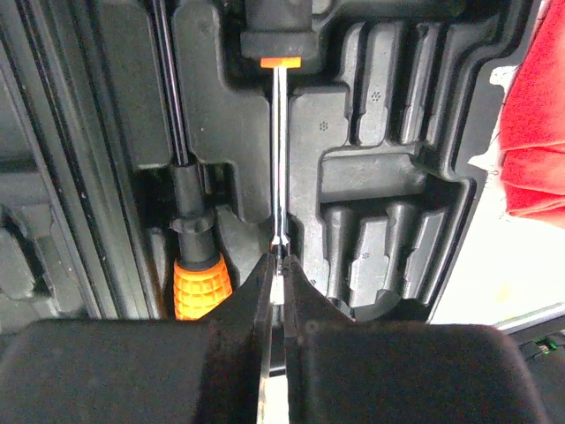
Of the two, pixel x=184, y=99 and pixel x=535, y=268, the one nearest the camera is pixel x=184, y=99.
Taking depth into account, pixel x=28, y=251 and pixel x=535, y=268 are 0.27 m apart.
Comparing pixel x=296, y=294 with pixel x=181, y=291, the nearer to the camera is pixel x=296, y=294.
